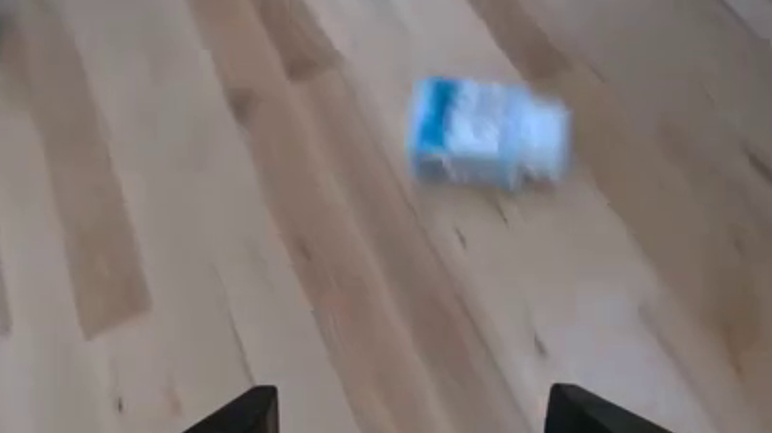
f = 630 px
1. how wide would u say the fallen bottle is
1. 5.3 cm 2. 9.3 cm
1
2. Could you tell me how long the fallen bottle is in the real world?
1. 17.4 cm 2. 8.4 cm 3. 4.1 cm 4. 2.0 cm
2
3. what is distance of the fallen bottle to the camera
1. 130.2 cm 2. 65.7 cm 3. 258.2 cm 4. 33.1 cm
4
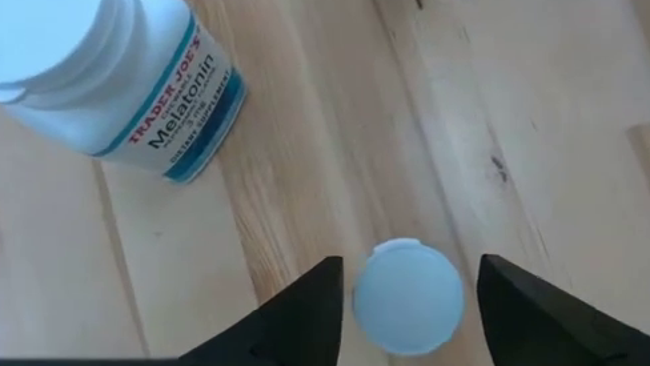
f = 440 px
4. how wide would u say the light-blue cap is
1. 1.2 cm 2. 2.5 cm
2
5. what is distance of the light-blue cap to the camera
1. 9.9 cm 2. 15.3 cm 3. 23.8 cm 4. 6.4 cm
1
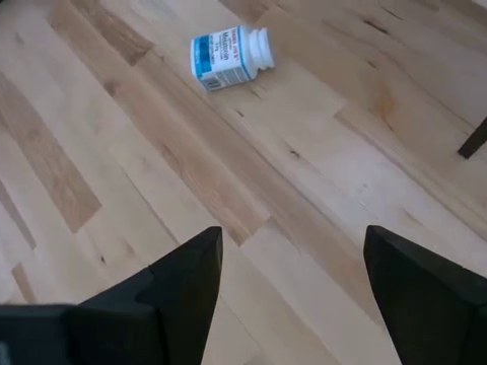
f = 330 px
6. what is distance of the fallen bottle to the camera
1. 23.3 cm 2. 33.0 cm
2
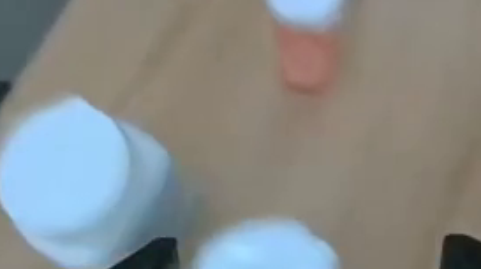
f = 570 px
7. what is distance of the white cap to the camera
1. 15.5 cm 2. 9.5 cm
1
